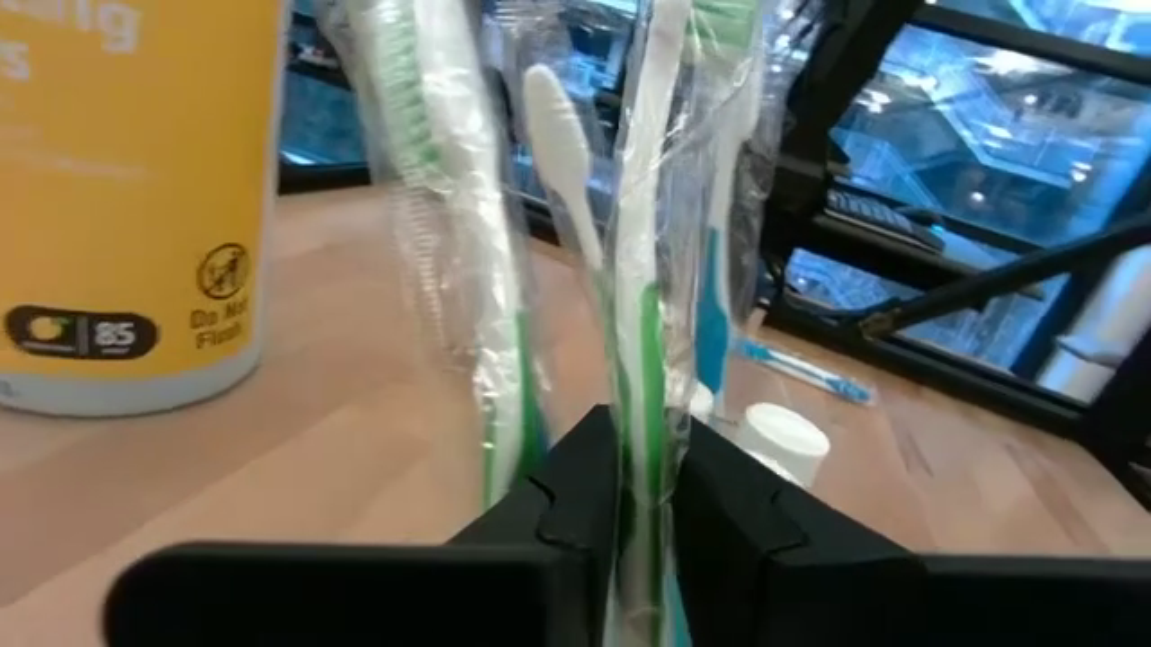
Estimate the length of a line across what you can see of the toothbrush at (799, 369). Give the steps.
Physical size ≈ 10.6 cm
Endpoints: (740, 345), (871, 399)
Size in pixels = √((871 - 740)² + (399 - 345)²) = 142 px
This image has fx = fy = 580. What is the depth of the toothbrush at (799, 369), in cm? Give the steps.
Depth = focal length · physical size / size in pixels = 580 · 10.6 / 142 = 43.3 cm
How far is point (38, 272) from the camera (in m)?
0.187
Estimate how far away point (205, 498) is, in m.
0.197
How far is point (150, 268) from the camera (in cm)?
20.0
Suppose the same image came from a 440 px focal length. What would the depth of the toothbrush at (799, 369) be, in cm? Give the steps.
Depth = focal length · physical size / size in pixels = 440 · 10.6 / 142 = 32.8 cm
